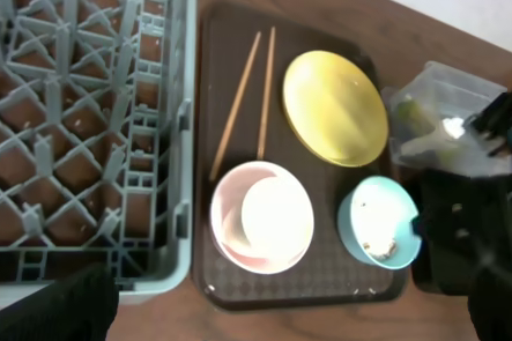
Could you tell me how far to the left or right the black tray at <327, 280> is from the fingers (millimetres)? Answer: 48 millimetres right
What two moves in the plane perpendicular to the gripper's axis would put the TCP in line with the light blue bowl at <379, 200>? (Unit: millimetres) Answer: 127 millimetres right and 219 millimetres down
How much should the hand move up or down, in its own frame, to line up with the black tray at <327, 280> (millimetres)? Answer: 272 millimetres down
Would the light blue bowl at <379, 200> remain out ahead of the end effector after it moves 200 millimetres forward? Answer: Yes
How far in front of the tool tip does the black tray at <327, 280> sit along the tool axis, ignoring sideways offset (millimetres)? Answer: 276 millimetres
